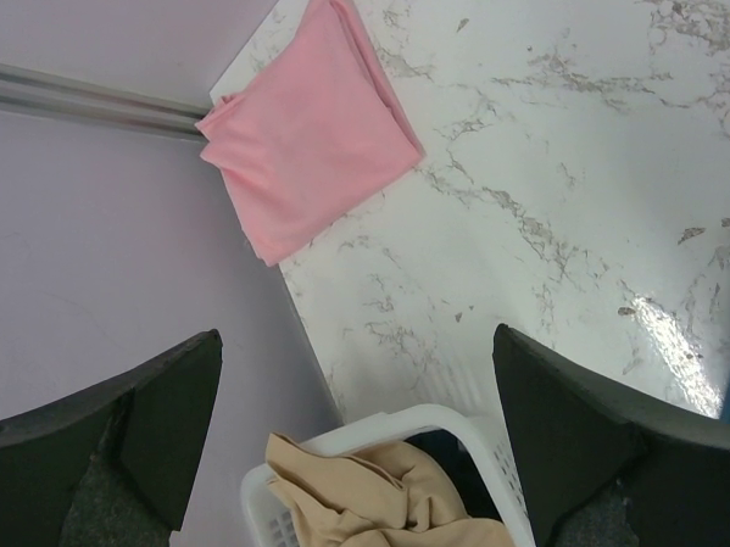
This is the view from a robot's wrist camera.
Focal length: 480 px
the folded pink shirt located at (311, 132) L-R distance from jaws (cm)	4 left
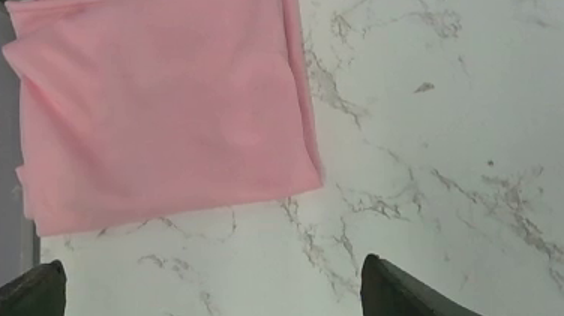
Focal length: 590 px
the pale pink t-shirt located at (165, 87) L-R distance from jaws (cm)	3 left
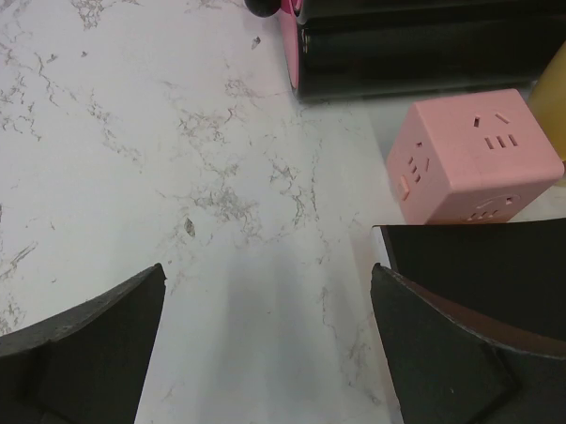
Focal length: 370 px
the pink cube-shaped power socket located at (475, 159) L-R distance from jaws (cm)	10 right
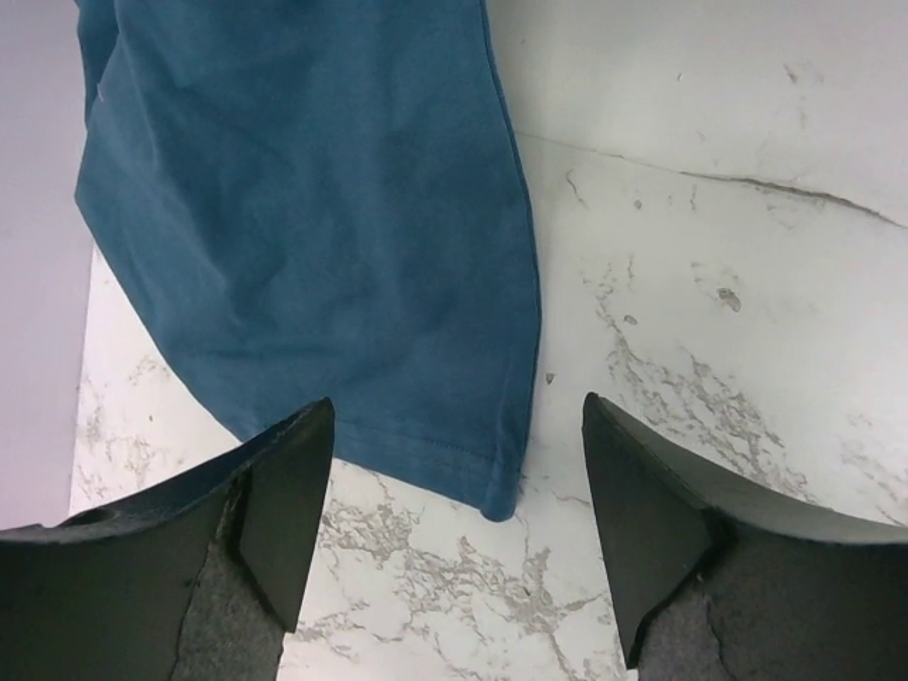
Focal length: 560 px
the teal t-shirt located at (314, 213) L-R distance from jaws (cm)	5 left
